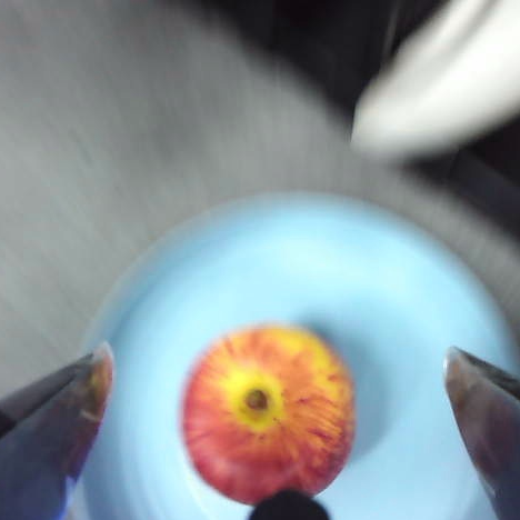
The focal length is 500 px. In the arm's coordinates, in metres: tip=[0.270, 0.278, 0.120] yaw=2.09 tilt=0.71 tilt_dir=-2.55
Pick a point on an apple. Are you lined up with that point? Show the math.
Apple: pixel (267, 412)
Going straight down, the gripper lands at: (286, 380)
Gap right in the picture ≈ -0.006 m
Gap up in the picture ≈ -0.011 m
Picture right, in the arm's axes = (cos(yaw), sin(yaw)) = (cos(2.09), sin(2.09)) = (-0.496, 0.868)
Picture up, in the arm's axes = (-sin(yaw), cos(yaw)) = (-0.868, -0.496)
Move = gap right × picture right + gap up × picture up = -0.006 × (-0.496, 0.868) + (-0.011) × (-0.868, -0.496) = (0.013, 0.000) m
Goal = tip + move = (0.270, 0.278) + (0.013, 0.000) = (0.283, 0.278) m
Length of the move = √(0.013² + 0.000²) = 0.013 m
Lined up (within 0.02 m)? 0.013 < 0.02, so yes
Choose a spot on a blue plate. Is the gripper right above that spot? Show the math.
Blue plate: pixel (383, 312)
Going straight down, the gripper lands at: (286, 380)
Gap right in the picture ≈ 0.046 m
Gap up in the picture ≈ 0.040 m
Picture right, in the arm's axes = (cos(yaw), sin(yaw)) = (cos(2.09), sin(2.09)) = (-0.496, 0.868)
Picture up, in the arm's axes = (-sin(yaw), cos(yaw)) = (-0.868, -0.496)
Move = gap right × picture right + gap up × picture up = 0.046 × (-0.496, 0.868) + 0.040 × (-0.868, -0.496) = (-0.058, 0.020) m
Goal = tip + move = (0.270, 0.278) + (-0.058, 0.020) = (0.212, 0.298) m
Length of the move = √((-0.058)² + 0.020²) = 0.061 m
Lined up (within 0.02 m)? 0.061 ≥ 0.02, so no
